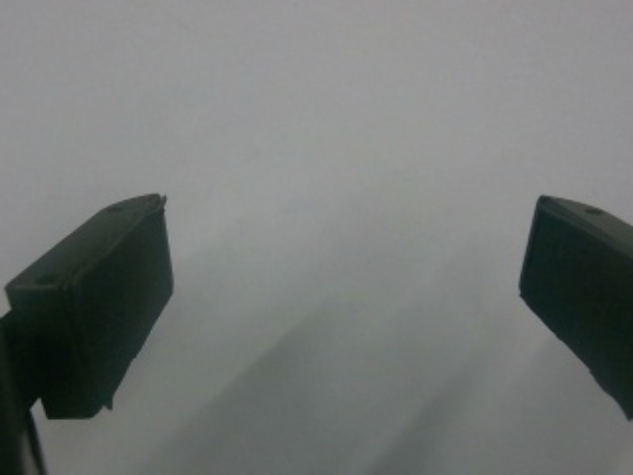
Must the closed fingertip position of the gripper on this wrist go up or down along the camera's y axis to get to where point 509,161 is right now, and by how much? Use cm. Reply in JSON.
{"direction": "up", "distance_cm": 2.4}

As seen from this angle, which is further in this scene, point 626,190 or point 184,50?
point 184,50

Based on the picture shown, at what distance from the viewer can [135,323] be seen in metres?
0.08

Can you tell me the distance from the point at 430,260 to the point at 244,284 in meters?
0.06

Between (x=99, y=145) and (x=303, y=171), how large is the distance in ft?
0.29

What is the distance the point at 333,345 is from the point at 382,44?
0.16m

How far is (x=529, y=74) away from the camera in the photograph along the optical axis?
191mm

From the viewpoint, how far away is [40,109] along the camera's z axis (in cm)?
19.7

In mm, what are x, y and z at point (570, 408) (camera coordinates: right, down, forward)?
(65, 44, 109)

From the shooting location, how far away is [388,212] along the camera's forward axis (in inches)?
5.89

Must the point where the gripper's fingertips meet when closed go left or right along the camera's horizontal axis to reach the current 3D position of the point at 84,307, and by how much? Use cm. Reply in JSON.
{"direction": "left", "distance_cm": 4.2}

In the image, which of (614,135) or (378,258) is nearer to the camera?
(378,258)

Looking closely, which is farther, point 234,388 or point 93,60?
point 93,60

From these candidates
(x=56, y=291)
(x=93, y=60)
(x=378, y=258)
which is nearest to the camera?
(x=56, y=291)

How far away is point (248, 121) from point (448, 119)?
0.08 m

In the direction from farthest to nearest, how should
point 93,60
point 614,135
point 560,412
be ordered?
point 93,60 > point 614,135 > point 560,412

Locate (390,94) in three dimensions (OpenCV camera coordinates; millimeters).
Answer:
(33, -63, 188)

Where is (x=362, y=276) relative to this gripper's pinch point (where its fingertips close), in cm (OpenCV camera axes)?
(0.9, 1.7, 2.8)

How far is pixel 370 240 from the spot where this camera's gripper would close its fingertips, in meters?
0.04

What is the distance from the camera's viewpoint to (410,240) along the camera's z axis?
0.14m

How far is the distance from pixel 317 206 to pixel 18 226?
0.11 metres

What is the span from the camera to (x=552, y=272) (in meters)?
0.09

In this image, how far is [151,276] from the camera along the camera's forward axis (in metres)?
0.09

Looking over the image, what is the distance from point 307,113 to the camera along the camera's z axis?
0.18 meters

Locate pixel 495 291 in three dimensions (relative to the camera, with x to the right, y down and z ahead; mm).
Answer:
(54, 16, 130)

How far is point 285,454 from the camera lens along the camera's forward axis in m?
0.11

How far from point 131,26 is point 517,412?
0.845 ft
